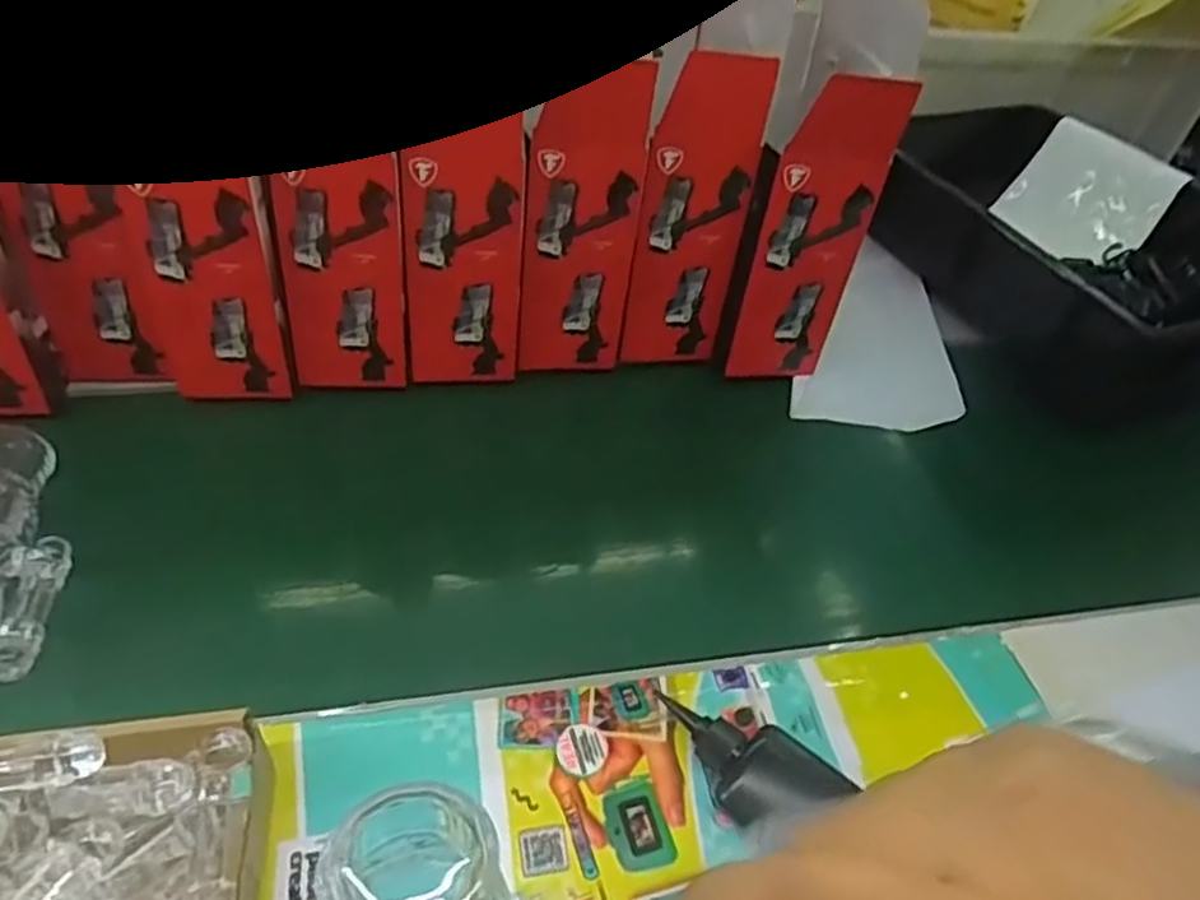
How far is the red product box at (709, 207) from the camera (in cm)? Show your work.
Edge pixels: (725, 52), (660, 362)
Actual size ≈ 24.7 cm
Apparent size = √((725 − 660)² + (362 − 52)²) = 317 px
Focal length ≈ 820 px
Depth = focal length × actual size / apparent size = 820 × 24.7 / 317 = 63.9 cm
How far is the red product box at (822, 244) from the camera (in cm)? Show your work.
Edge pixels: (868, 76), (754, 377)
Actual size ≈ 24.8 cm
Apparent size = √((868 − 754)² + (377 − 76)²) = 322 px
Depth = focal length × actual size / apparent size = 820 × 24.8 / 322 = 63.2 cm
